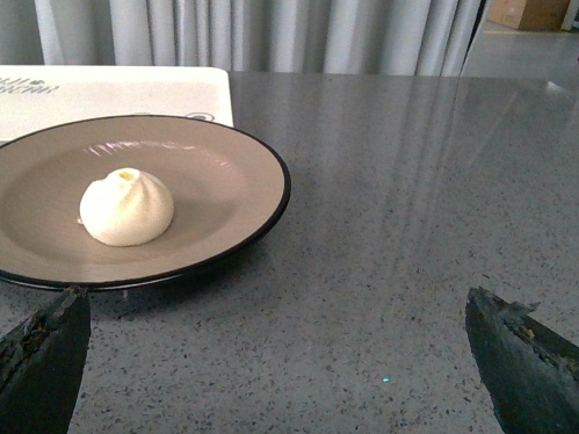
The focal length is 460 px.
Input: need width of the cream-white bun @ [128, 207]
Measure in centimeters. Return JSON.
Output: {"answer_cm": 5.8}
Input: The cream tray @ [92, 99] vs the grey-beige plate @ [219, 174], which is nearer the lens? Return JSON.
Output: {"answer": "grey-beige plate"}
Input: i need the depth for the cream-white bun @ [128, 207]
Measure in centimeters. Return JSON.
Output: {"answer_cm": 27.3}
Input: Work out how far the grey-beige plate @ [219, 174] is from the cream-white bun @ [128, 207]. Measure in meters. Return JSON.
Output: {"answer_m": 0.097}
